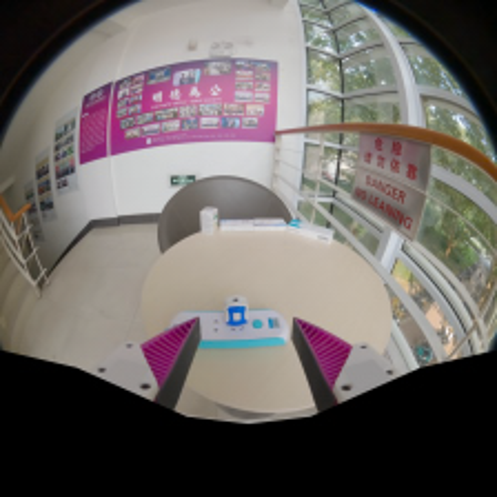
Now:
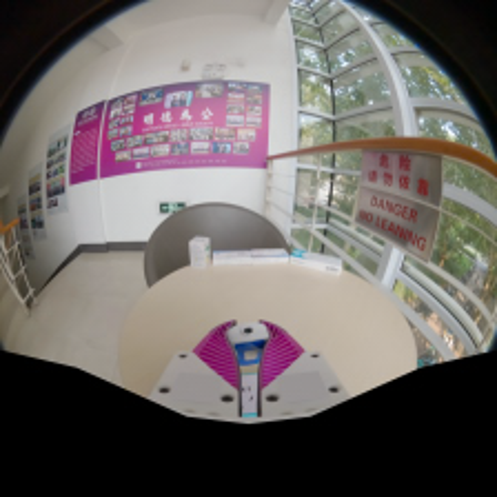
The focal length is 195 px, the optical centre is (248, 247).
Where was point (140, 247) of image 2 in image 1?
[152, 219]
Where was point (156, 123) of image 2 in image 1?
[165, 100]
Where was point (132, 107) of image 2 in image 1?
[140, 86]
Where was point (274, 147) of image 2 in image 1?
[282, 122]
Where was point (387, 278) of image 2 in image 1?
[387, 256]
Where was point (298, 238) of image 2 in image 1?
[303, 212]
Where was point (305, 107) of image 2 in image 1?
[314, 84]
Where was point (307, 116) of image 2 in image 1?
[316, 93]
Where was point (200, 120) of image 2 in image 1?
[209, 97]
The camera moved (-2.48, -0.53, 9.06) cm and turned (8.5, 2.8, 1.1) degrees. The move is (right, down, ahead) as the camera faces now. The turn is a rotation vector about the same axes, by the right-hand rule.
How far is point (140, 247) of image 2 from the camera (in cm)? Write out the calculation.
Match in image 1: (152, 219)
Lens distortion: too large to triangulate
Depth by eye ≈ 235.1 cm
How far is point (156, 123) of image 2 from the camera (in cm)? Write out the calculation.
Match in image 1: (165, 100)
Lens distortion: too large to triangulate
Depth by eye ≈ 176.2 cm
